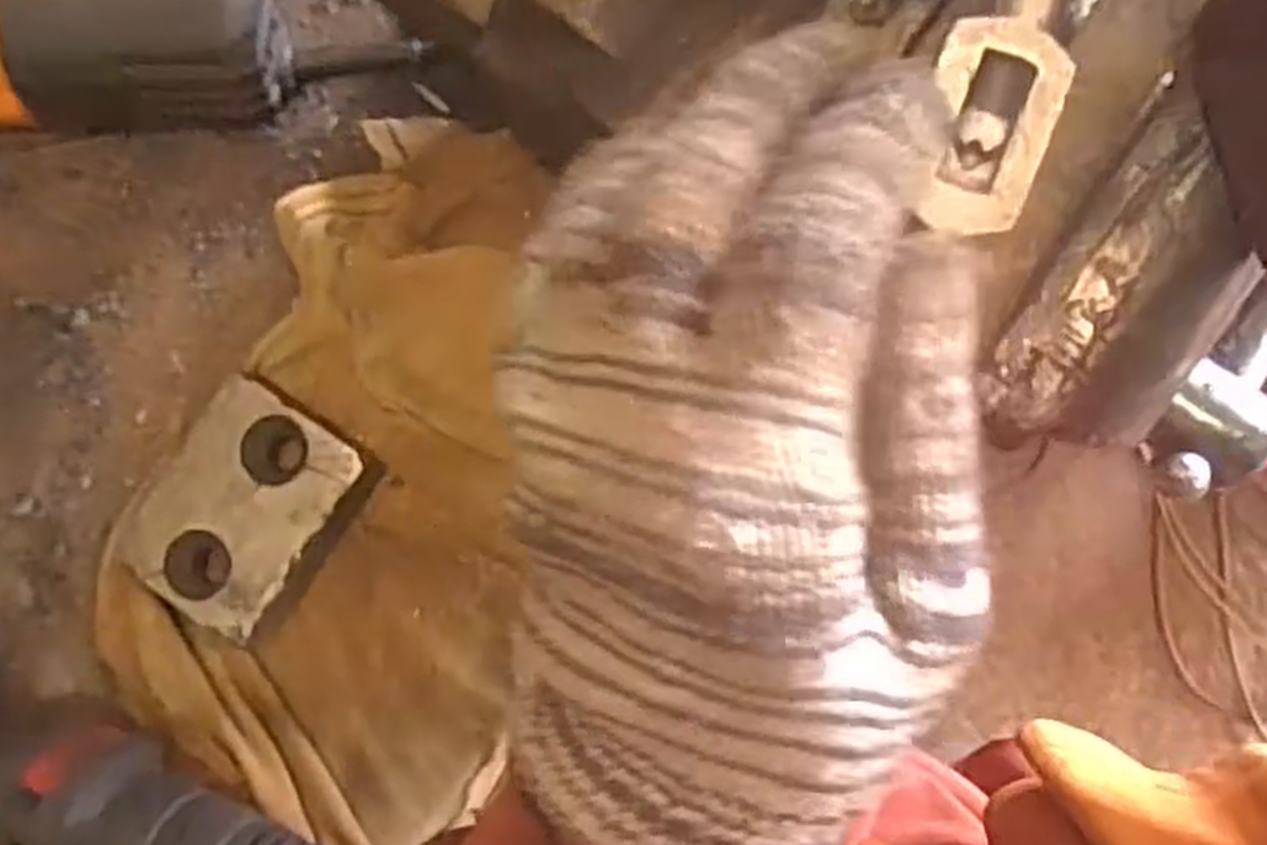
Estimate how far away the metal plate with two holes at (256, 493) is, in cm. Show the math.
Edge pixels: (315, 420), (164, 604)
Actual size ≈ 10.8 cm
Apparent size = √((315 - 164)² + (604 - 420)²) = 238 px
Focal length ≈ 1070 px
Distance from the camera = focal length · actual size / apparent size = 1070 · 10.8 / 238 = 48.6 cm
